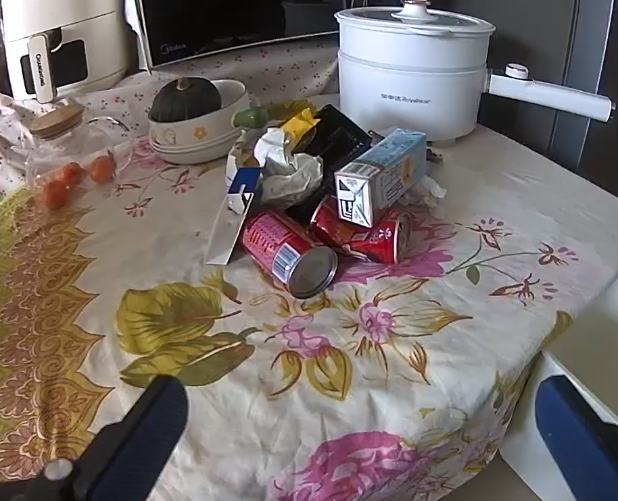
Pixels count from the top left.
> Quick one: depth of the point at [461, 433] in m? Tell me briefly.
The point at [461, 433] sits about 0.301 m away.
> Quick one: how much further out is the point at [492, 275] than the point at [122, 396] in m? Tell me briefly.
It's 0.064 m deeper.
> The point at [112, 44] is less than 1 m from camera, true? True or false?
True
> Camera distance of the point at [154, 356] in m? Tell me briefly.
Its depth is about 0.320 m.
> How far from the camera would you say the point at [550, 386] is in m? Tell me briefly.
0.093 m from the camera.
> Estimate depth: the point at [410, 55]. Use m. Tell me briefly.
0.473 m or so.
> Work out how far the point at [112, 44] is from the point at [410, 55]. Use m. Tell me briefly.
Just about 0.509 m.
